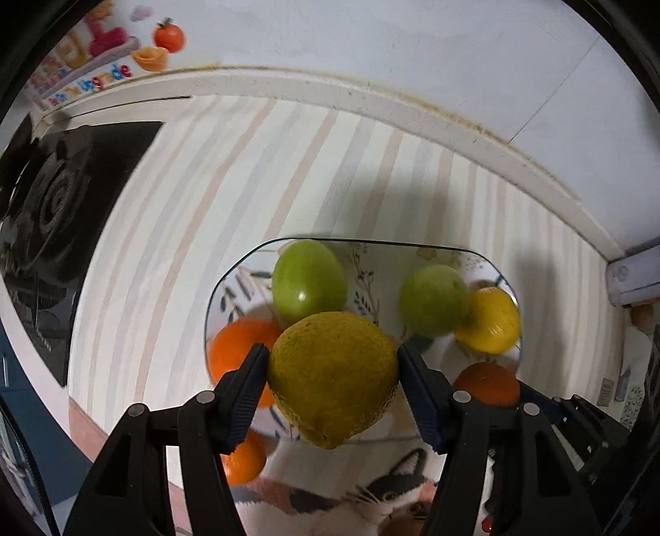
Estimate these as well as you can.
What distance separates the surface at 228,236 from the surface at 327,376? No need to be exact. 18 cm
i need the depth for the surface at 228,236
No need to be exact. 22 cm
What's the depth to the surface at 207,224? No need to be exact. 22 cm
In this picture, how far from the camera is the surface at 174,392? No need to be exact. 19 cm
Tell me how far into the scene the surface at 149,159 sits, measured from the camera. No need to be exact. 23 cm
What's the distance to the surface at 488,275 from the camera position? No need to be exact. 20 cm
